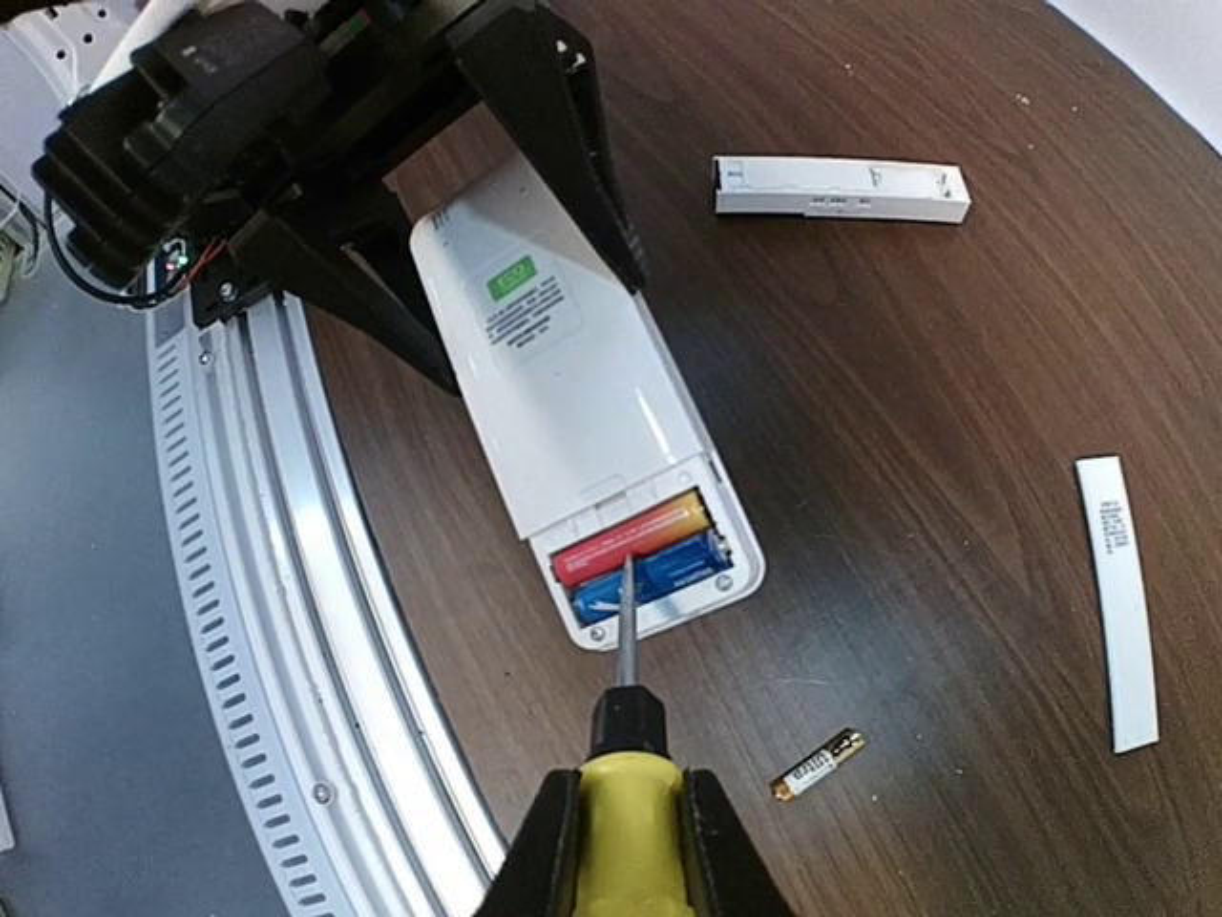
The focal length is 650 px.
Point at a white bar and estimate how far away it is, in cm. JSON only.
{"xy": [1100, 478], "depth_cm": 27.2}
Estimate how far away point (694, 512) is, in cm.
15.3
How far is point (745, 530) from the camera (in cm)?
15.6
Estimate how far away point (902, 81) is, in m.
0.385
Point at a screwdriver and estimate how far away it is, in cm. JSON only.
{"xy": [631, 868], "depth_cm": 6.5}
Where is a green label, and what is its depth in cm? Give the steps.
Pixel: (520, 272)
Edge pixels: (491, 292), (534, 263)
Apparent span = sqrt((534 - 491)^2 + (292 - 263)^2) = 52 px
True span: about 1.4 cm
Depth = focal length * true span / apparent span = 650 * 1.4 / 52 = 17.5 cm
